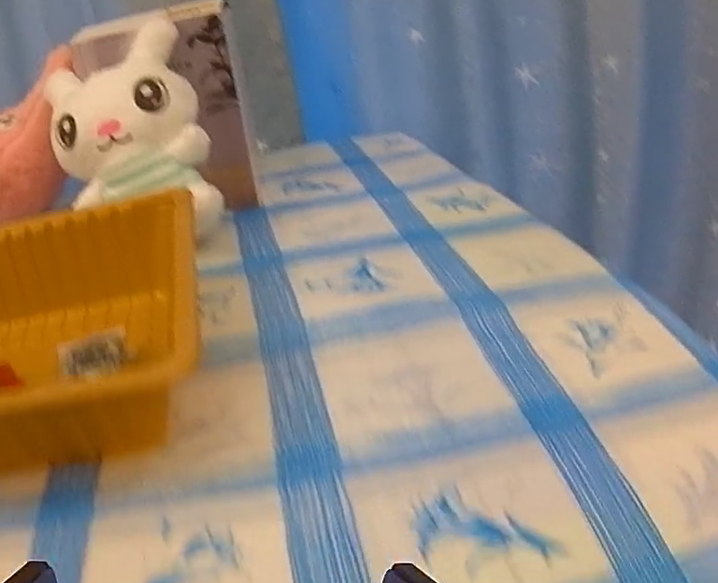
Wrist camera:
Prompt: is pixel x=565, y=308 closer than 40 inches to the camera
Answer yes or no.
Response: Yes.

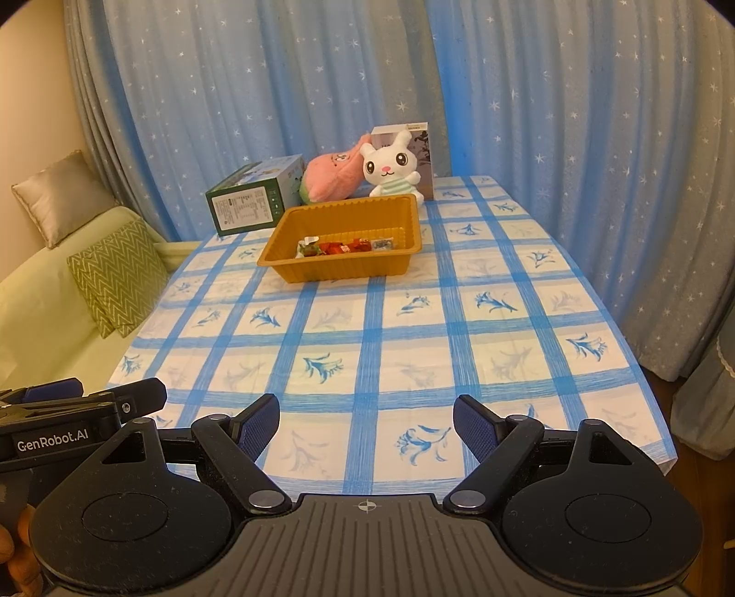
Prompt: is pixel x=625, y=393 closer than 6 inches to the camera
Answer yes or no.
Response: No.

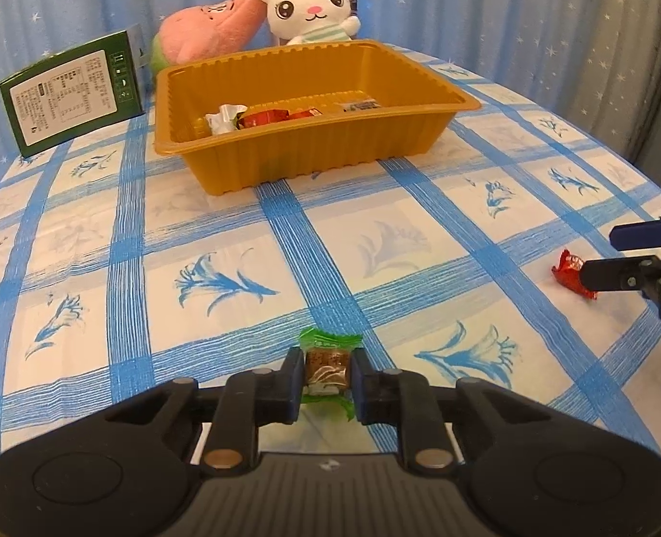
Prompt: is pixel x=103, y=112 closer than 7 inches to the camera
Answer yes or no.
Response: No.

